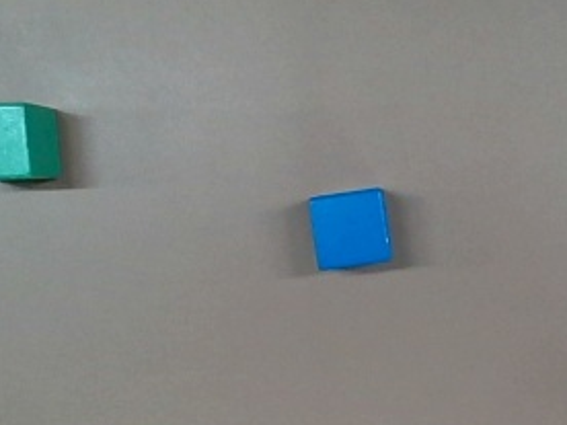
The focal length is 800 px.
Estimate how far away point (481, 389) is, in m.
0.60
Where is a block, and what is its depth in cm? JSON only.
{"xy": [5, 142], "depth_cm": 52.7}
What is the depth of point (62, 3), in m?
0.56
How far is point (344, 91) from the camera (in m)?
0.56
